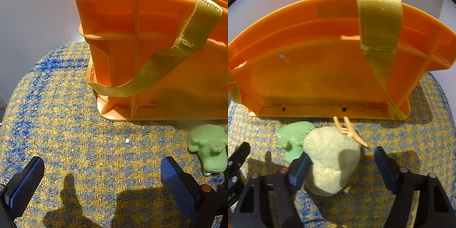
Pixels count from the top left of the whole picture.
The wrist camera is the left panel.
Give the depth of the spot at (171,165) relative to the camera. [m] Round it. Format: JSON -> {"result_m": 0.10}
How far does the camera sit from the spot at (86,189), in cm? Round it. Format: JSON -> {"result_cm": 14}
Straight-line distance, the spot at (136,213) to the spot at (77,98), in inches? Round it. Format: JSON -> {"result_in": 6}
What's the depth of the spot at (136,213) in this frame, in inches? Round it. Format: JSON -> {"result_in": 5}
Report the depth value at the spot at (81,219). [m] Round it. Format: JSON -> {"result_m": 0.12}
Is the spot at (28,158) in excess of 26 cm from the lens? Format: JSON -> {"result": false}
